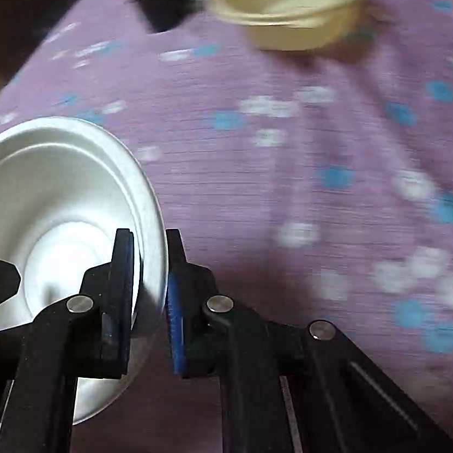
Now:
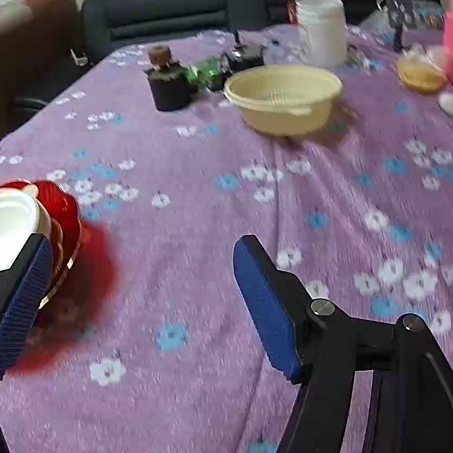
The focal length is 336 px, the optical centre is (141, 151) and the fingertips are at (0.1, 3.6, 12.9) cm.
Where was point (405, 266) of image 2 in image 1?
[447, 258]
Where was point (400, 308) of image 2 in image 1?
[432, 317]
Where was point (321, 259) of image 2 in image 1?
[338, 237]
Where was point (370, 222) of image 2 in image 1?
[405, 187]
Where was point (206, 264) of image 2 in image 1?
[201, 241]
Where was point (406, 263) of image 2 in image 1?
[449, 253]
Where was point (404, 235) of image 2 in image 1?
[450, 209]
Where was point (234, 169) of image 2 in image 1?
[232, 103]
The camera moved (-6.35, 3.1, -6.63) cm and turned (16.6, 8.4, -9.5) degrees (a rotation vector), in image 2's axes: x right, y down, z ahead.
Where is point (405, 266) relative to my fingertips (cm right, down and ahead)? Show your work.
In image 1: (447, 258)
Lens distortion: large, but it mostly cancels out here
Without the rotation = (447, 258) rotated by (-16.6, -8.4, 9.5) degrees = (377, 409)
Parallax in y = 409 - 266 = 143 px
Pixels from centre = 409 - 151 = 258 px
Depth = (focal length * move down - pixels from centre * move ahead) / parallax = (336 * 3.1 - 258 * (-6.63)) / 143 = (1041.6 - (-1710.54)) / 143 = 2752.14 / 143 = 19.2 cm
Right of the camera: about 21.0 cm
Down from the camera: about 9.2 cm
Offset = (right, down, depth) - fingertips = (21.0, 9.2, 19.2) - (0.1, 3.6, 12.9) = (20.9, 5.6, 6.3) cm
Between the fingers? no
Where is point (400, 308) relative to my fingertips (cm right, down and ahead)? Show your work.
In image 1: (432, 317)
Lens distortion: too large to triangulate
Depth by eye: about 16.3 cm
Right of the camera: about 18.2 cm
Down from the camera: about 11.1 cm
Offset = (right, down, depth) - fingertips = (18.2, 11.1, 16.3) - (0.1, 3.6, 12.9) = (18.1, 7.5, 3.4) cm
Between the fingers? no
